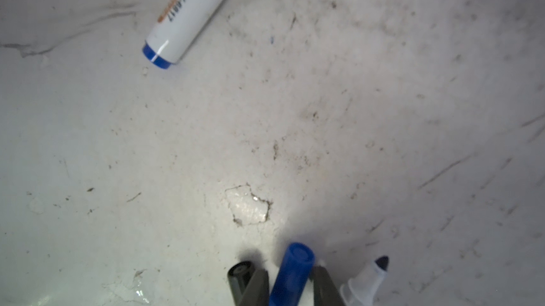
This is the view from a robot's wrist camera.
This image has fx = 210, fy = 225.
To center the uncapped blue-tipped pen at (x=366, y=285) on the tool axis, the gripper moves 1.3 inches to the right and 0.1 inches down.
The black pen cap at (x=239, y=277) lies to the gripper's left.
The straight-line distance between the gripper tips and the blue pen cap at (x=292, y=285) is 0.1 inches.
